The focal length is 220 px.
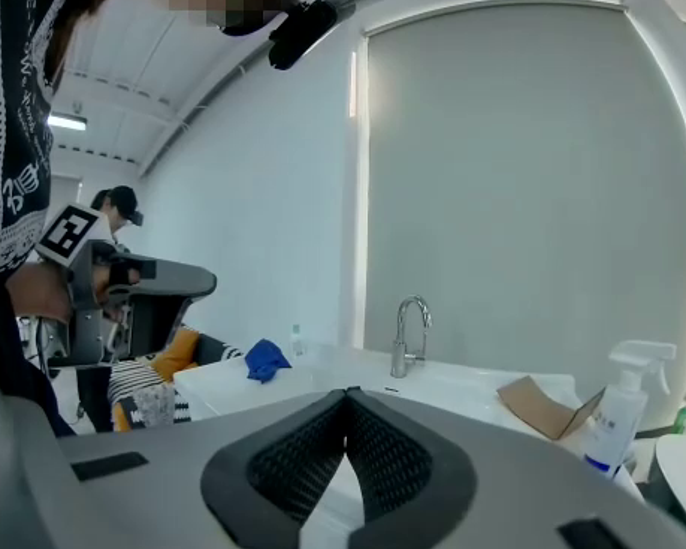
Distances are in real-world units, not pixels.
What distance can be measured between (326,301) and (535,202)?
88.7 centimetres

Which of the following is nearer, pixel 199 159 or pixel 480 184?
pixel 480 184

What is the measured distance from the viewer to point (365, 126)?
99.3cm

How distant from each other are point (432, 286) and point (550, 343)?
0.50 meters

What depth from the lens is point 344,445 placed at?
9.9cm

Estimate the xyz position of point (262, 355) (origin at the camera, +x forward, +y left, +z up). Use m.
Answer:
(0.696, 0.269, -0.268)

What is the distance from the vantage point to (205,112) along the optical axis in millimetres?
1714

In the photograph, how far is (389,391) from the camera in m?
0.60

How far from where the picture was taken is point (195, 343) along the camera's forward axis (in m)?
1.32

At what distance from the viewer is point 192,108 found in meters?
1.71

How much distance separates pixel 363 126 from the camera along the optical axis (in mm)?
991

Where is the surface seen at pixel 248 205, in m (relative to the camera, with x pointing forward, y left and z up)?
(1.191, 0.535, 0.391)

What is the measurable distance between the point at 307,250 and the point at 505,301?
81.0 cm

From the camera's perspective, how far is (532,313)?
2.126 feet

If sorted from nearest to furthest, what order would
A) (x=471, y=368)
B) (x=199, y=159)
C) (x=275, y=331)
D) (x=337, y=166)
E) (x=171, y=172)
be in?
(x=471, y=368) → (x=337, y=166) → (x=275, y=331) → (x=199, y=159) → (x=171, y=172)

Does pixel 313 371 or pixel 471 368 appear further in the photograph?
pixel 313 371

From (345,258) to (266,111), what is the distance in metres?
1.10

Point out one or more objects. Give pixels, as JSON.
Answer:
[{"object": "chrome tap", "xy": [408, 335]}]
